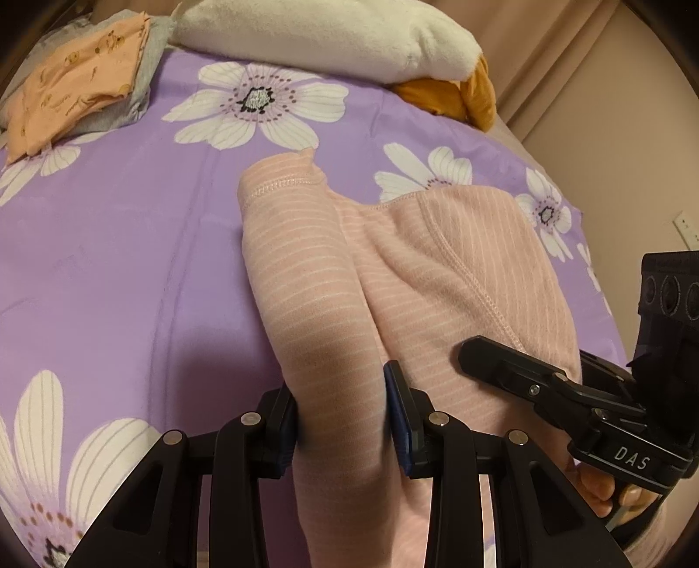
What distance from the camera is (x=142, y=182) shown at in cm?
16.9

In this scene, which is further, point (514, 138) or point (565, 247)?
point (514, 138)

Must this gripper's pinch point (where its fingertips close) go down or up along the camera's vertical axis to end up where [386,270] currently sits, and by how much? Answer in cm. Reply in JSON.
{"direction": "up", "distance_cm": 5.1}

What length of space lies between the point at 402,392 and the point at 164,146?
1.008 feet

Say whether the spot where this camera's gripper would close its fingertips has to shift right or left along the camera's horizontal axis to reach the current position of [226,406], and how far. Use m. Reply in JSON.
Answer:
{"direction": "left", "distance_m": 0.063}

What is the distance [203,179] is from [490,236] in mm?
225

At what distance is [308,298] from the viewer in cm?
9.8

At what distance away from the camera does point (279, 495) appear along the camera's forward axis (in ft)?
0.35

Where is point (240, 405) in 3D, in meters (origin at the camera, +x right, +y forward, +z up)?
(-0.056, 0.125, -0.055)

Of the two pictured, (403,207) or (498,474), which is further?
(403,207)

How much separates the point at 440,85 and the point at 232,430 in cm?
49.6

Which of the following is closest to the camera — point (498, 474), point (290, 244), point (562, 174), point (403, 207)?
point (498, 474)

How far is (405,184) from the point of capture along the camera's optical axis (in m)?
0.30

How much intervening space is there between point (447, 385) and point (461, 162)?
0.40 m

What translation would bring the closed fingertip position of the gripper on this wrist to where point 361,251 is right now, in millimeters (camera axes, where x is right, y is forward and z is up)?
(7, 17, 62)

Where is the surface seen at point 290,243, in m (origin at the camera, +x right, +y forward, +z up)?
(-0.023, 0.106, 0.023)

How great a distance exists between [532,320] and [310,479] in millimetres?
120

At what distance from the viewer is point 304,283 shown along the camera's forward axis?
0.328 ft

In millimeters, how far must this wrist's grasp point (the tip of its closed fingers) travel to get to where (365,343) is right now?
38

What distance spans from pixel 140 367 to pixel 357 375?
11.8cm

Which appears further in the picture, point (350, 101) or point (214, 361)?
point (350, 101)

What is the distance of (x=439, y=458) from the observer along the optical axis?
0.213 feet

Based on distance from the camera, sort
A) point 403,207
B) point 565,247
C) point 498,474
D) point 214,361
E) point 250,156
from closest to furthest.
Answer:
1. point 498,474
2. point 214,361
3. point 403,207
4. point 250,156
5. point 565,247

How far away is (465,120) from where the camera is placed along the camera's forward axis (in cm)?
42.1

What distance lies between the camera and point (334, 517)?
0.261ft

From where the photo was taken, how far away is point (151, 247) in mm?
147

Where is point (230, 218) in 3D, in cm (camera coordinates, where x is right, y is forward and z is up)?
(-9.0, 18.4, 6.2)
